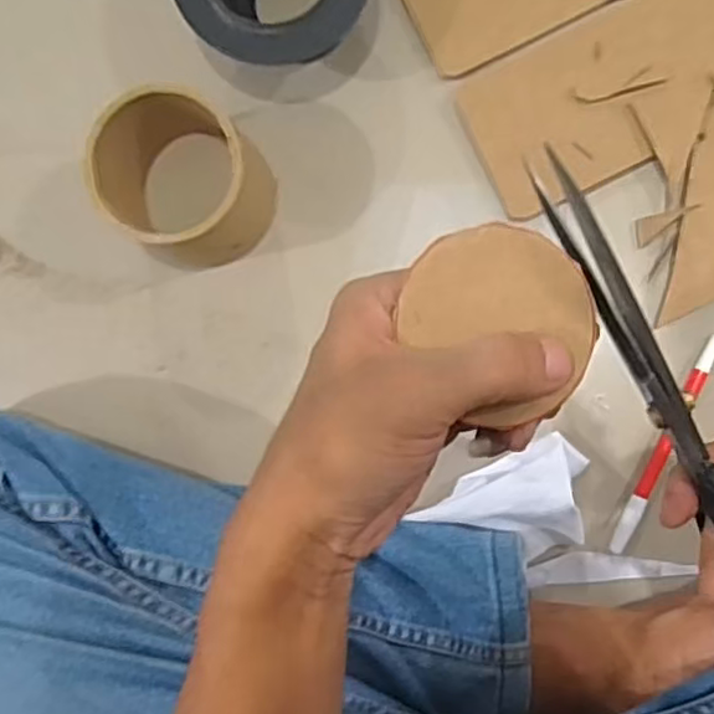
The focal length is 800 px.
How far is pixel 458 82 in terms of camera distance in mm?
492

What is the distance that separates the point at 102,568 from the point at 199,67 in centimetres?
30.1

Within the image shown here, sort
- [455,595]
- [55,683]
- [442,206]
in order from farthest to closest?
[442,206] > [455,595] > [55,683]

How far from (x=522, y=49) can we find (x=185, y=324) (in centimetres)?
26.2

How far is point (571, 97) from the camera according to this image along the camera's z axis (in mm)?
480

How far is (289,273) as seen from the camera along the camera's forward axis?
1.670ft

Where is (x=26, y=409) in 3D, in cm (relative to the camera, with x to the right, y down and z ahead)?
(-20.1, 3.5, 53.5)

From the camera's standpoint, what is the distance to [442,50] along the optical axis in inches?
19.37

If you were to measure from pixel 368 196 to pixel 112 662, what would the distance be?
296mm

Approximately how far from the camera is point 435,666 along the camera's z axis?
0.422m

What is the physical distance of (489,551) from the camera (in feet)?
1.458

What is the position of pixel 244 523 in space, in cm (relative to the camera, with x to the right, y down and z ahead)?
(-3.7, 5.8, 27.8)

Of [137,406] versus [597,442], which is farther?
[137,406]

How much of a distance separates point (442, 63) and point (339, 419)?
305mm

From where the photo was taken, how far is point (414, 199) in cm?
49.9

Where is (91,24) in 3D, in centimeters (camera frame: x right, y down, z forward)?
(-15.1, -19.3, 52.6)

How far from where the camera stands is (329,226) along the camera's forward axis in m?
0.509

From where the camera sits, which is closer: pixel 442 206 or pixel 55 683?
pixel 55 683

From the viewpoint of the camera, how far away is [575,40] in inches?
18.95

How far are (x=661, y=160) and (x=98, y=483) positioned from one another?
0.365m

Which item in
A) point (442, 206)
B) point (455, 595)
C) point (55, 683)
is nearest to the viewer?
point (55, 683)

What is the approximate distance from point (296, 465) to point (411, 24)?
331mm
